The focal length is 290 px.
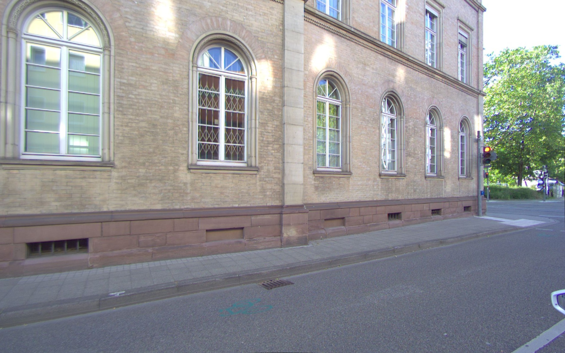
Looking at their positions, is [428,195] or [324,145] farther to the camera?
[428,195]

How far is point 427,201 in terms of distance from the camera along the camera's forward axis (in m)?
11.5

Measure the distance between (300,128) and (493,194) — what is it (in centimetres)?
3235

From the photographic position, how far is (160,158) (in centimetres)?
568

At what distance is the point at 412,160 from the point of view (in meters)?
11.0

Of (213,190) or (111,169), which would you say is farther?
(213,190)

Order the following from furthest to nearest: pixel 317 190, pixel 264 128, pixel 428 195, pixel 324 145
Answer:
pixel 428 195, pixel 324 145, pixel 317 190, pixel 264 128

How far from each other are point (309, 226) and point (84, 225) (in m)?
4.92

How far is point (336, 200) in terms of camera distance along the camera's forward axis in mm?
8396

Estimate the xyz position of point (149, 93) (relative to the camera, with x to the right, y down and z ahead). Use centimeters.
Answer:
(-263, -158, 562)

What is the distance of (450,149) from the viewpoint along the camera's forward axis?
42.7 feet

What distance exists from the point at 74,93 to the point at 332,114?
635cm

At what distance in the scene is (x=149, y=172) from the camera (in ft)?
18.4

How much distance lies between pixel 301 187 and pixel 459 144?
10888 mm

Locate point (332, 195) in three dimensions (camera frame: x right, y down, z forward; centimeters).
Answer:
(139, 46, 837)

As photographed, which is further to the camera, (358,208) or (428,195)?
(428,195)

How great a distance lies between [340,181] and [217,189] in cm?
385

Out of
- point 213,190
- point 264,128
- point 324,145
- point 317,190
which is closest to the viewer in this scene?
point 213,190

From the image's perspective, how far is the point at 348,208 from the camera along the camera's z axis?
8654 millimetres

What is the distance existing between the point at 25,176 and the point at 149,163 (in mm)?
1867

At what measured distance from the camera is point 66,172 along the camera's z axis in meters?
5.00

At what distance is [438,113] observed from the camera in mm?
12353

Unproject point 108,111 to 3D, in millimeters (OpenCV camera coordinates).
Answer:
(-3191, -1167, 5254)
